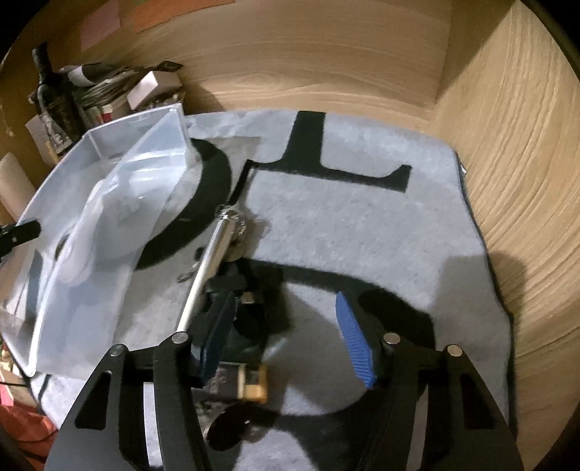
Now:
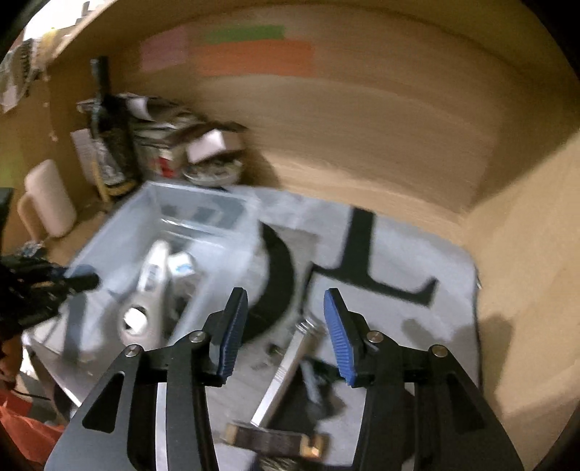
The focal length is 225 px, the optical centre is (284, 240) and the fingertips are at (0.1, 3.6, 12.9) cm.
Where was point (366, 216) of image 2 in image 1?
[317, 115]
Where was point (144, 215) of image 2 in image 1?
[84, 160]
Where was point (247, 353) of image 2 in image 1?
[174, 262]
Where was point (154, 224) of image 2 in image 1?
[96, 169]
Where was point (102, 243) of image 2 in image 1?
[44, 194]
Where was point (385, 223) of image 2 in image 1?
[339, 119]
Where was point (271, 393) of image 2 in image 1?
[190, 302]
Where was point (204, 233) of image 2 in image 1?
[141, 161]
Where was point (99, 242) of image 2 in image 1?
[41, 194]
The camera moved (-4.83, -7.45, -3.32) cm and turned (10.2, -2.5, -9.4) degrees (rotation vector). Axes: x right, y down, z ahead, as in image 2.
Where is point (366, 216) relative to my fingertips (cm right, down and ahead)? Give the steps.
In image 1: (317, 115)
Lens distortion: too large to triangulate
Estimated depth ≈ 33.6 cm
Right of the camera ≈ 12.9 cm
Down from the camera ≈ -3.9 cm
From the fingertips = (right, down, depth) − fingertips = (12.9, -3.9, 33.6) − (0.1, 3.6, 12.9) = (12.8, -7.5, 20.7) cm
Between the fingers? no
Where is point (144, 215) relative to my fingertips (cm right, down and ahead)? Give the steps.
In image 1: (84, 160)
Lens distortion: too large to triangulate
Estimated depth ≈ 26.0 cm
Right of the camera ≈ -18.9 cm
Down from the camera ≈ -3.4 cm
From the fingertips = (right, down, depth) − fingertips = (-18.9, -3.4, 26.0) − (0.1, 3.6, 12.9) = (-19.0, -7.0, 13.1) cm
Between the fingers? no
